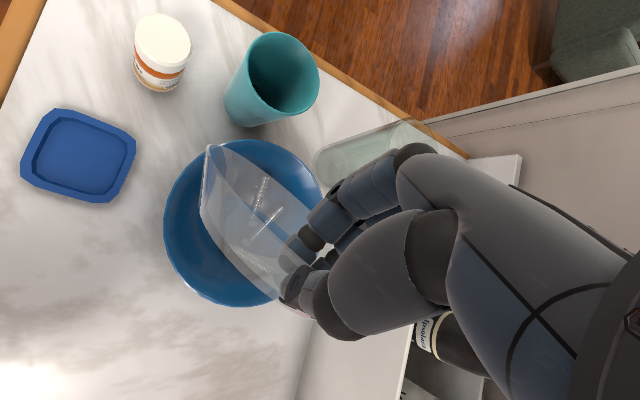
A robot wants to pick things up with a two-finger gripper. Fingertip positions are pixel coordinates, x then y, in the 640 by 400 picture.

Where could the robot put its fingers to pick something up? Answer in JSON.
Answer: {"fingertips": [[238, 40], [299, 125]]}

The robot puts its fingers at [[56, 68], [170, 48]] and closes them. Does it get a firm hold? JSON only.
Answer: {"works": false, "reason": "finger_hits_object"}

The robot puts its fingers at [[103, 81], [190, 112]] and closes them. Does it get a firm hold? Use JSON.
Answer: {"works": false, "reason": "misses"}

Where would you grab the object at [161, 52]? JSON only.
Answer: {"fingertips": [[119, 37], [199, 71]]}

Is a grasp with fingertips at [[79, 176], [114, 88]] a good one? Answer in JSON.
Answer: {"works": false, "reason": "slips"}

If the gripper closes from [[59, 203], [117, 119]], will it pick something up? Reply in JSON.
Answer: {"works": true}

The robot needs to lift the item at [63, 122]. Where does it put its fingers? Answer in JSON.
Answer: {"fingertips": [[84, 209], [88, 106]]}

